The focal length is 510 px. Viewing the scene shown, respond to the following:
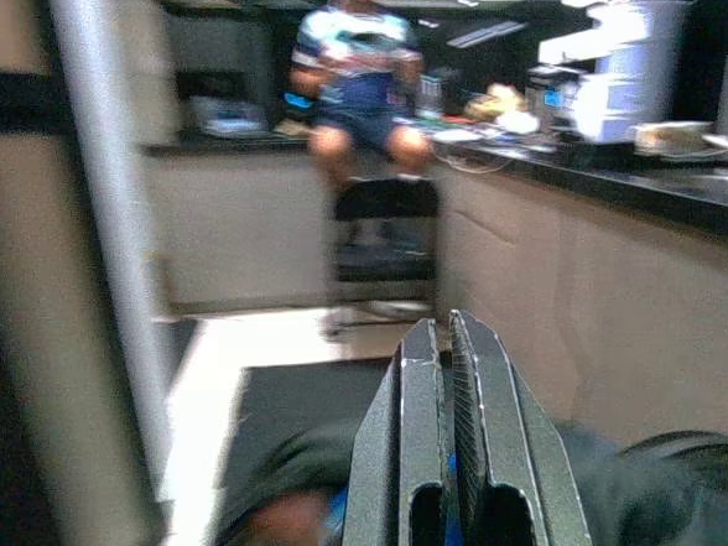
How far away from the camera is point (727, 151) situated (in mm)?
1105

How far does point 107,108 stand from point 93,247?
263mm

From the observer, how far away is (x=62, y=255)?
841mm

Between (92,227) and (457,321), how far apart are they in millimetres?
931

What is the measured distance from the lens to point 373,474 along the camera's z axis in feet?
0.241

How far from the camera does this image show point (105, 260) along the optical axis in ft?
2.999

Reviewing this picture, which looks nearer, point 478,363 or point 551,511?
point 551,511

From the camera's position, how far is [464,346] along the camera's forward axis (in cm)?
9.5

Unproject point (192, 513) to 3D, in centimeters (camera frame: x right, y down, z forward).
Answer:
(-37.4, 52.4, 110.8)

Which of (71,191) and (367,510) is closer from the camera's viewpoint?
(367,510)

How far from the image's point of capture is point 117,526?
3.119 feet

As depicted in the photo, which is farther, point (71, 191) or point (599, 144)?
point (599, 144)

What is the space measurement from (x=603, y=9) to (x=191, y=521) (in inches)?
63.05

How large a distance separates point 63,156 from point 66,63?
0.507ft

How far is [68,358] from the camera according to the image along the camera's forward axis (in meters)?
0.843

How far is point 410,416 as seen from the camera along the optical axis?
0.256 ft

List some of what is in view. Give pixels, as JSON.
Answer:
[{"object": "seated person", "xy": [358, 86]}]

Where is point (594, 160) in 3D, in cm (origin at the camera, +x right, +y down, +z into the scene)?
(49.6, -24.3, 106.1)
